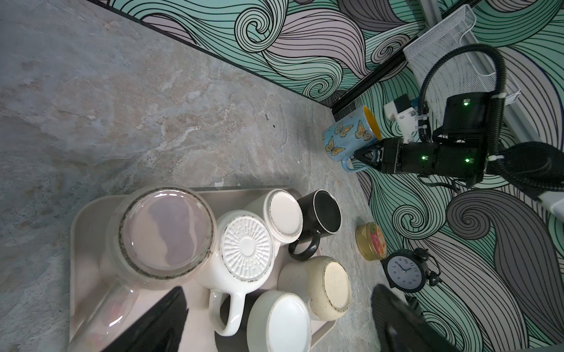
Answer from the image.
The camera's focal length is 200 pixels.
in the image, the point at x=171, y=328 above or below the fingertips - below
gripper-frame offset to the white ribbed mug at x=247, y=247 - left 3.5 centimetres, down 8.7 centimetres, forward 12.1 centimetres
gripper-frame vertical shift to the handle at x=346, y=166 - down 10.5 centimetres
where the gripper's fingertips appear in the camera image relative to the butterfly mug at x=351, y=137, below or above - below
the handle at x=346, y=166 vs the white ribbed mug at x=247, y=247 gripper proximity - the white ribbed mug
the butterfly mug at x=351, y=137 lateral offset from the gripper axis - right 17.2 centimetres
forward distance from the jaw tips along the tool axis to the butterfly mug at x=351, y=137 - 37.7 centimetres
